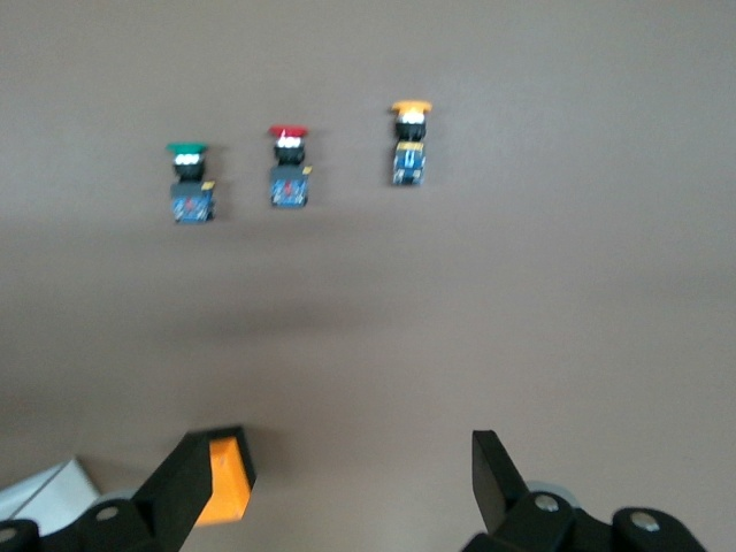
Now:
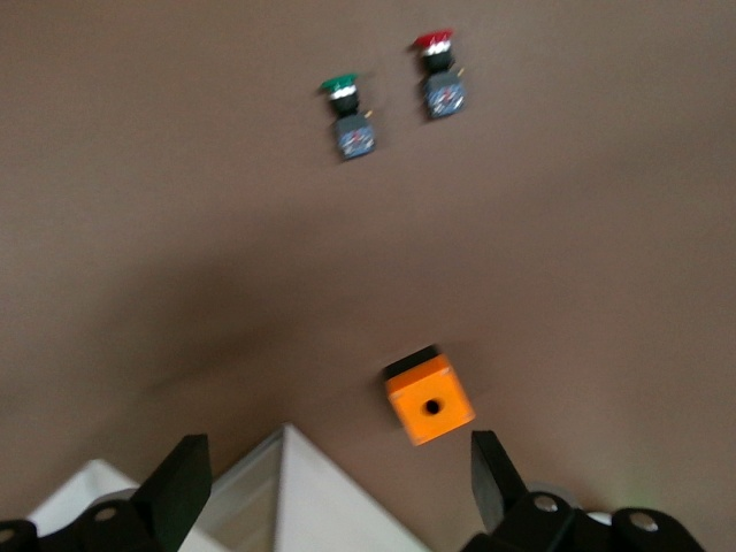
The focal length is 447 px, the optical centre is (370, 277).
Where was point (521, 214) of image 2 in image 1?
[354, 322]
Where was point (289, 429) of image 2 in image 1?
[70, 464]
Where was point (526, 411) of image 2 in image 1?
[327, 519]
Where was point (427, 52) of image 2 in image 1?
[277, 143]
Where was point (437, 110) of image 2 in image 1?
[276, 201]
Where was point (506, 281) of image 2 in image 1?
[327, 383]
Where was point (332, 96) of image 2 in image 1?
[175, 160]
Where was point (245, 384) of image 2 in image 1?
[42, 411]
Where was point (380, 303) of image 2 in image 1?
[193, 369]
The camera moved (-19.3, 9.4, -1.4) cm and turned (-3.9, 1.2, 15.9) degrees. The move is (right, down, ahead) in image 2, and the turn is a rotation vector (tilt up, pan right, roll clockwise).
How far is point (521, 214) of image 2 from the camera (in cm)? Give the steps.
Match in image 1: (354, 322)
Lens distortion: small
With the camera's turn undone = (354, 322) rotated by (3.9, -1.2, -15.9) degrees = (354, 296)
Shift in x = 354 - 521 = -167 px
Pixels from centre = 354 - 370 = -16 px
Depth = (focal length * move right - pixels from centre * move ahead) / shift = (447 * (-19.3) - (-16) * (-1.4)) / (-167) = (-8627.1 - 22.4) / (-167) = -8649.5 / (-167) = 51.8 cm
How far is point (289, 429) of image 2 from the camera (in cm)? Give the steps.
Match in image 1: (70, 464)
Lens distortion: small
With the camera's turn undone = (70, 464) rotated by (3.9, -1.2, -15.9) degrees = (124, 506)
Shift in x = 124 - 289 = -165 px
Pixels from centre = 124 - 370 = -246 px
Depth = (focal length * move right - pixels from centre * move ahead) / shift = (447 * (-19.3) - (-246) * (-1.4)) / (-165) = (-8627.1 - 344.4) / (-165) = -8971.5 / (-165) = 54.4 cm
